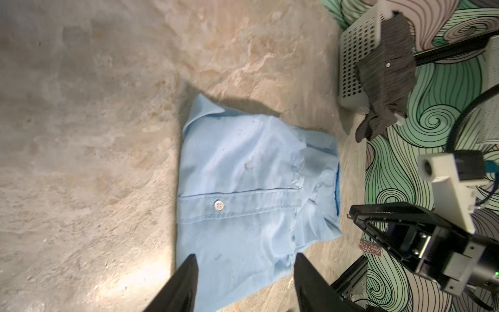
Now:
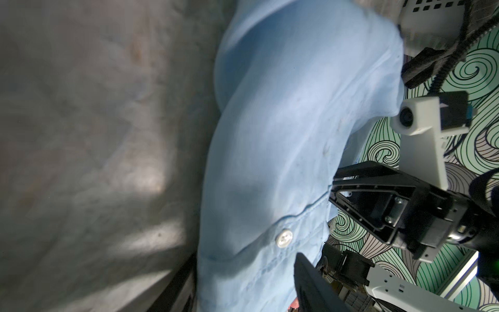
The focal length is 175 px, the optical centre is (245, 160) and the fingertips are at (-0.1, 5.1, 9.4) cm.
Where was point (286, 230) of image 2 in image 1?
[218, 200]
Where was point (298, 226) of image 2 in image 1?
[228, 200]
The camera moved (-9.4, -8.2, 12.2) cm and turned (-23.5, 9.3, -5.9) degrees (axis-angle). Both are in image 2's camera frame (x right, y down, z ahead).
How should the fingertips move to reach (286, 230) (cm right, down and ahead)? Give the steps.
In image 1: (218, 200)
Lens distortion: small
Corrected for the turn = (218, 200) rotated by (23.5, -9.3, 5.9) degrees = (187, 123)
Parallax in y = 123 - 230 = -107 px
Pixels from centre = 123 - 160 = -37 px
Depth = (focal length · move down - pixels from centre · move ahead) / parallax = (175 · (-8.2) - (-37) · 12.2) / (-107) = (-1435 - (-451.4)) / (-107) = -983.6 / (-107) = 9.2 cm
Right of the camera ≈ 2.1 cm
Down from the camera ≈ 3.5 cm
From the fingertips = (right, down, depth) - fingertips = (2.1, 3.5, 9.2) - (-0.1, 5.1, 9.4) = (2.2, -1.6, -0.2) cm
Would closing now pinch that exact spot? maybe
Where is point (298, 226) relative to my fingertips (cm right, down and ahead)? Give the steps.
In image 1: (228, 200)
Lens distortion: small
Corrected for the turn = (228, 200) rotated by (23.5, -9.3, 5.9) degrees = (198, 124)
Parallax in y = 124 - 226 = -102 px
Pixels from centre = 124 - 160 = -36 px
Depth = (focal length · move down - pixels from centre · move ahead) / parallax = (175 · (-8.2) - (-36) · 12.2) / (-102) = (-1435 - (-439.2)) / (-102) = -995.8 / (-102) = 9.8 cm
Right of the camera ≈ 2.9 cm
Down from the camera ≈ 3.4 cm
From the fingertips = (right, down, depth) - fingertips = (2.9, 3.4, 9.8) - (-0.1, 5.1, 9.4) = (3.0, -1.7, 0.4) cm
Would closing now pinch that exact spot? maybe
